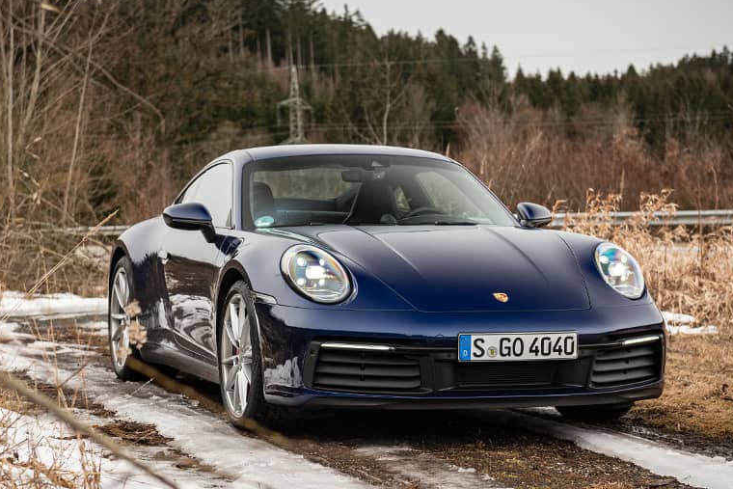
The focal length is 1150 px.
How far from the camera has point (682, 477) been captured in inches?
178

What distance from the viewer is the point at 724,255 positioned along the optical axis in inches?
409

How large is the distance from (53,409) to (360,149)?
17.1 feet

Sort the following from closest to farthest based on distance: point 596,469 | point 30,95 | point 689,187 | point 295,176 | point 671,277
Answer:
point 596,469 → point 295,176 → point 671,277 → point 30,95 → point 689,187

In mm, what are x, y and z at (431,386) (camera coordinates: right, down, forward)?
(280, 611, 4977)

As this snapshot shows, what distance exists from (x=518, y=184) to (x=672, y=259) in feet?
12.7

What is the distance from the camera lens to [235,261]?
5.61 m

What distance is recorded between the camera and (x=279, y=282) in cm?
524

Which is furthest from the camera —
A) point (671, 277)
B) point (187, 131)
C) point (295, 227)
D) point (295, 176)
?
point (187, 131)

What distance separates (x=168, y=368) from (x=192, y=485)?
3.72m

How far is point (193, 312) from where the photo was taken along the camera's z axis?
6.26 m

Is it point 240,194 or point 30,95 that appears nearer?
point 240,194

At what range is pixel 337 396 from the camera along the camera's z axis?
5004 millimetres

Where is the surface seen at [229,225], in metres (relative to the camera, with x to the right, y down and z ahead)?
(-0.74, -0.10, 6.18)

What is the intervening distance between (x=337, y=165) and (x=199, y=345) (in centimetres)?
128

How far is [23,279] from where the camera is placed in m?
13.2

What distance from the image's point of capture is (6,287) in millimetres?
11789

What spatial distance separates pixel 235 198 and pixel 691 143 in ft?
65.8

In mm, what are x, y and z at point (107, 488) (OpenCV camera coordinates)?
(-851, 802, 3753)

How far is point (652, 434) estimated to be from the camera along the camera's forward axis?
5485 millimetres

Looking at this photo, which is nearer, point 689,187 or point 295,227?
point 295,227

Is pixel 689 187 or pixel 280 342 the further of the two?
pixel 689 187

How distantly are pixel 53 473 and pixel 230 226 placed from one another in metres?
2.85
